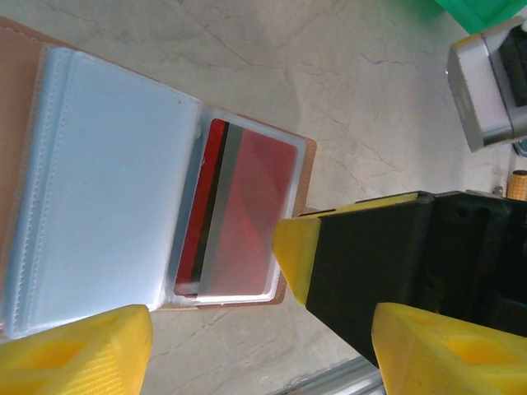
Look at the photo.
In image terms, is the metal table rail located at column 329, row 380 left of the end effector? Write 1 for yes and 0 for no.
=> 0
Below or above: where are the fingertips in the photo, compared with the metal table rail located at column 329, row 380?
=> above
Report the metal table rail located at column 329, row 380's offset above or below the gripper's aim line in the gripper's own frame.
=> down by 6.7in
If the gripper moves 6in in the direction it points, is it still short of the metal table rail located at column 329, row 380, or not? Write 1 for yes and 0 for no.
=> 0
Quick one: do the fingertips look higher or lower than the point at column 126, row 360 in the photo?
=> higher
